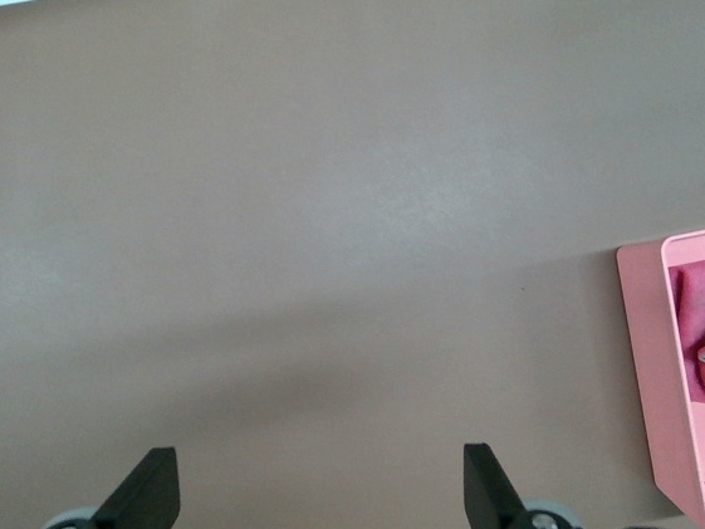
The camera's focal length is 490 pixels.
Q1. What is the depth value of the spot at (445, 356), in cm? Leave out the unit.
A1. 57.0

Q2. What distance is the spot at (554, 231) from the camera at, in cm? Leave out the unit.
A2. 56.8

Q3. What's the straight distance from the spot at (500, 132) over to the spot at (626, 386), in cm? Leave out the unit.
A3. 33.8

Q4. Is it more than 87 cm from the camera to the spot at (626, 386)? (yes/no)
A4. No.

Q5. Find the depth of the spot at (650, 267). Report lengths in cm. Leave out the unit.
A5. 49.7

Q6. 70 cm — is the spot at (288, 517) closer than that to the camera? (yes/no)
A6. Yes.

